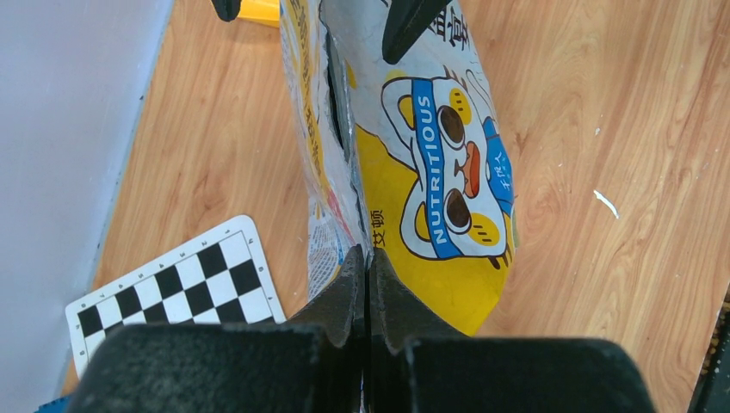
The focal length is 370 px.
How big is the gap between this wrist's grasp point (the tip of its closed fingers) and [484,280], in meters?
0.08

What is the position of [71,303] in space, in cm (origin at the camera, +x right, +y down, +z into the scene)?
(-43.7, 13.6, 53.4)

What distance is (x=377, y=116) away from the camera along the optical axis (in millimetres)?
174

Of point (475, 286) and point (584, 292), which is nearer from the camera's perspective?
point (475, 286)

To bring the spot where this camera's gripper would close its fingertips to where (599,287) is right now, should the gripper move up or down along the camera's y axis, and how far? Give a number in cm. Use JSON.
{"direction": "down", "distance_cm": 5.7}

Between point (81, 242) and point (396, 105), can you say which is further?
point (81, 242)

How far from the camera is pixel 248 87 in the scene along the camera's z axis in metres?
0.48

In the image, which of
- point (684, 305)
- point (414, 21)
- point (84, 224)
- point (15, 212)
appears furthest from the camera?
point (84, 224)

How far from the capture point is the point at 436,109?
20.2 cm

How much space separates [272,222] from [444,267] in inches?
12.39

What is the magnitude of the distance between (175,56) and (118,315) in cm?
37.0

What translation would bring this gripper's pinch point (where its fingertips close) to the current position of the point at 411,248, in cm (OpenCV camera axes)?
(2.0, 0.0, 2.4)

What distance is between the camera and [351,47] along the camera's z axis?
17.2 centimetres

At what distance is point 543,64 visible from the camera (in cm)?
37.9

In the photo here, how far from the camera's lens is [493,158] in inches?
9.30

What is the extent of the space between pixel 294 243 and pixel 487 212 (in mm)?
282

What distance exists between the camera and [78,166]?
49.0 centimetres

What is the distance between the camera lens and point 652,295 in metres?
0.34

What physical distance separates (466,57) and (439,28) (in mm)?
31

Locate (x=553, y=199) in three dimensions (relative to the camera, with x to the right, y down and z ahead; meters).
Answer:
(0.181, -0.011, 0.369)

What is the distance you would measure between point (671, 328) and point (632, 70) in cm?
24.5

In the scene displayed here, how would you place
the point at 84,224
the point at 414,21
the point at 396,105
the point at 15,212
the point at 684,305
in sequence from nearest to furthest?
the point at 414,21
the point at 396,105
the point at 684,305
the point at 15,212
the point at 84,224

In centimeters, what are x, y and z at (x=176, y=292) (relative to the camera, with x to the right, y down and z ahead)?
(-25.8, 10.9, 48.7)

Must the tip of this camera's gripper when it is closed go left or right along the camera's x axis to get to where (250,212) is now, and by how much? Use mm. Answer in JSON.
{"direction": "left", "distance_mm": 151}

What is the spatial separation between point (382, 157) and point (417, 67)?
60mm

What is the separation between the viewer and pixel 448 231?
19.0 cm

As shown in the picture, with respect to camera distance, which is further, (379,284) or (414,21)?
(414,21)
